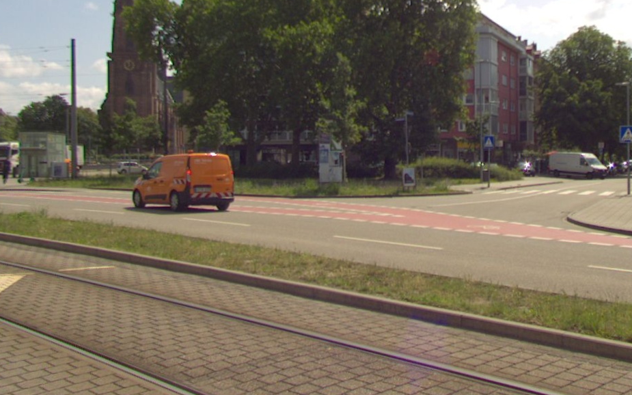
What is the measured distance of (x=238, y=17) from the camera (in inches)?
1972

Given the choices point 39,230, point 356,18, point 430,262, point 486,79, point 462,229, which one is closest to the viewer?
point 430,262

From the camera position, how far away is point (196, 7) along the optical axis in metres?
59.1

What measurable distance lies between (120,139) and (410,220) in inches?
1246

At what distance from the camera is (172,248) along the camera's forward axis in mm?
11552

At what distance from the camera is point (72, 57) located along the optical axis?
170 feet

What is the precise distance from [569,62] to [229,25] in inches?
1711

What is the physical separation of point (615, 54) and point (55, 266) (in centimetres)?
7667

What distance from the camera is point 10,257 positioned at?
453 inches

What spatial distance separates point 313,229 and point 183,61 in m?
44.8

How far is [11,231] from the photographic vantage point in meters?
14.7

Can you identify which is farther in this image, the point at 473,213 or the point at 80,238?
the point at 473,213

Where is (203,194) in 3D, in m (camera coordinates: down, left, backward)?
(-0.12, 3.20, -20.46)

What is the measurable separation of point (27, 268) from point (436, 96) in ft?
144

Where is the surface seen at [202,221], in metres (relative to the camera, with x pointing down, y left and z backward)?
(0.61, 3.05, -19.28)

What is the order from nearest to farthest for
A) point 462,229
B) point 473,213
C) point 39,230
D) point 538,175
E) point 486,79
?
1. point 39,230
2. point 462,229
3. point 473,213
4. point 538,175
5. point 486,79

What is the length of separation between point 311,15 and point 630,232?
40.9m

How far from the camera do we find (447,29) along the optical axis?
47131 millimetres

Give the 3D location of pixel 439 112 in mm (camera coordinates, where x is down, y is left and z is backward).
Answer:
(-5956, -8999, -48411)

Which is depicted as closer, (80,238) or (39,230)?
(80,238)

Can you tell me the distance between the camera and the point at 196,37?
53.4m

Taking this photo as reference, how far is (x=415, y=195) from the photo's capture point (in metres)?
32.5

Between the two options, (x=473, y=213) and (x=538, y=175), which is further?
(x=538, y=175)
